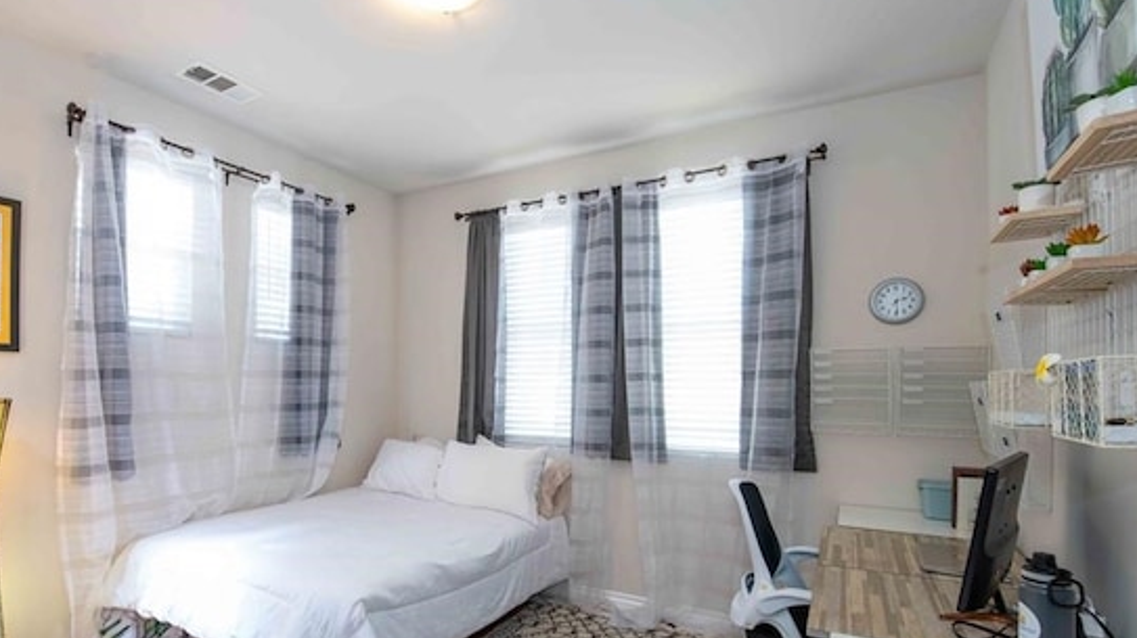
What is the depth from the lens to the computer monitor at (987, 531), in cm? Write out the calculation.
Edges: (1008, 455), (979, 611)
Actual size across the view ≈ 37.2 cm
Size in pixels = √((1008 - 979)² + (611 - 455)²) = 159 px
Focal length ≈ 600 px
Depth = focal length · actual size / size in pixels = 600 · 37.2 / 159 = 140.4 cm
